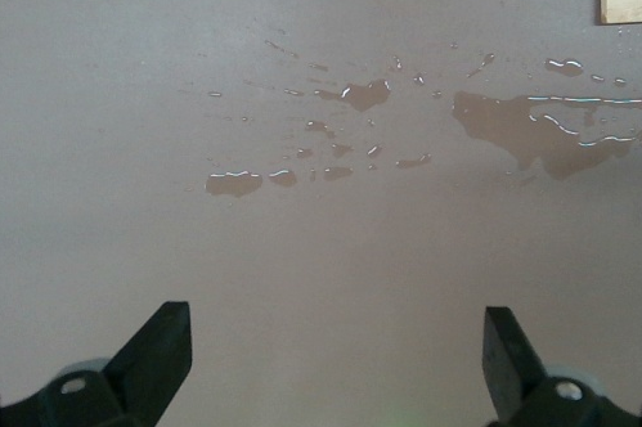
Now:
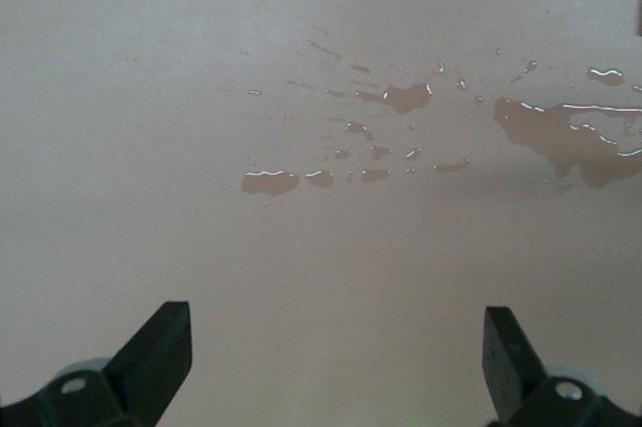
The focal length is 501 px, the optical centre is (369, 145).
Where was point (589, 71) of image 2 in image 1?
[547, 62]
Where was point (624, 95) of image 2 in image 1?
[583, 85]
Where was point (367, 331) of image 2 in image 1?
[337, 328]
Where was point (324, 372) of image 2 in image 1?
[297, 371]
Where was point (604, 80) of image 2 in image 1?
[562, 71]
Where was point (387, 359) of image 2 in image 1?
[359, 356]
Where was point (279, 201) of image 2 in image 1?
[244, 201]
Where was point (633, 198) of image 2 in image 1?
[597, 188]
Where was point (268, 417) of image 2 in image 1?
[243, 417]
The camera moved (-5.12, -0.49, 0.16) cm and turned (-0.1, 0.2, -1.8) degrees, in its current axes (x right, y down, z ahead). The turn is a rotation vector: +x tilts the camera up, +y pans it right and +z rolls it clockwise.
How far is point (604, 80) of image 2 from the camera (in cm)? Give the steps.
Match in image 1: (562, 71)
Lens distortion: small
Corrected for the turn = (562, 71) rotated by (0.1, -0.2, 1.8) degrees = (562, 76)
Disparity in x = 562 − 604 = -42 px
Pixels from centre = 562 − 369 = 193 px
Depth = (focal length × move right − pixels from centre × move ahead) / disparity = (501 × (-5.12) − 193 × 0.16) / (-42) = (-2565.12 − 30.88) / (-42) = -2596 / (-42) = 61.8 cm
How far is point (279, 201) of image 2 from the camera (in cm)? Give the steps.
Match in image 1: (244, 201)
Lens distortion: small
Corrected for the turn = (244, 201) rotated by (0.1, -0.2, 1.8) degrees = (240, 196)
Disparity in x = 240 − 279 = -39 px
Pixels from centre = 240 − 369 = -129 px
Depth = (focal length × move right − pixels from centre × move ahead) / disparity = (501 × (-5.12) − (-129) × 0.16) / (-39) = (-2565.12 − (-20.64)) / (-39) = -2544.48 / (-39) = 65.2 cm
